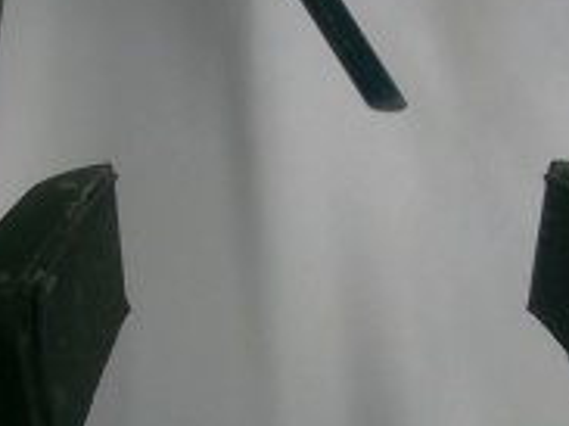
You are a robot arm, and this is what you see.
Q: Is the camera more than 10in away from the pencil seen at x=331, y=10? Answer yes or no.
A: no
Q: Is the camera more than 10in away from the surface at x=396, y=197? Answer yes or no.
A: no
Q: Is the camera more than 20in away from the surface at x=405, y=231? Answer yes or no.
A: no
